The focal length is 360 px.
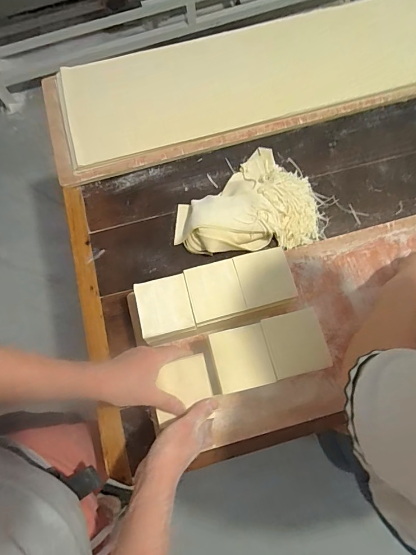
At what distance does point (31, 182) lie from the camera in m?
1.720

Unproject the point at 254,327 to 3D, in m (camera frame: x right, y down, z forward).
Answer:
(0.074, 0.080, 0.564)

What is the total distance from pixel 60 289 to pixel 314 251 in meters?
1.259

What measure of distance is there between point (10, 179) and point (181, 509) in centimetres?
164.0

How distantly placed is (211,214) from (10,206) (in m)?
1.380

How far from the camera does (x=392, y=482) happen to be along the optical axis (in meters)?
0.323

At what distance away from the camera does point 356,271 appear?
673 millimetres

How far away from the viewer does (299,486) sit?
125.2cm

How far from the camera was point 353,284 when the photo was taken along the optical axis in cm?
66.4

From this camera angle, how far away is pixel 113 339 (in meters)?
0.663

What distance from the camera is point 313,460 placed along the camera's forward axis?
4.138ft

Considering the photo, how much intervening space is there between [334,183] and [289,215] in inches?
5.96

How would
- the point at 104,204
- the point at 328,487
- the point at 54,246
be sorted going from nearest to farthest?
1. the point at 104,204
2. the point at 328,487
3. the point at 54,246

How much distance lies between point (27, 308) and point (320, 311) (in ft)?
4.452

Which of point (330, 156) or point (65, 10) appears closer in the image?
point (330, 156)

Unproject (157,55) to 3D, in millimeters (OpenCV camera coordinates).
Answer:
(-117, -514, 823)

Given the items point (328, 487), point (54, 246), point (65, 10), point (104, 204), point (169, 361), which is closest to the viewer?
point (169, 361)

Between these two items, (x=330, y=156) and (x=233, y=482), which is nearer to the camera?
(x=330, y=156)

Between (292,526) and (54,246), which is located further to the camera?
(54,246)

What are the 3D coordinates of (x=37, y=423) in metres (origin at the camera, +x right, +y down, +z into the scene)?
(-0.294, 0.251, 0.611)

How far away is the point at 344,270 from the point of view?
673 millimetres

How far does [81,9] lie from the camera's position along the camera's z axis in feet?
6.223

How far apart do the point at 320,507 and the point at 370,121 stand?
120.0 centimetres
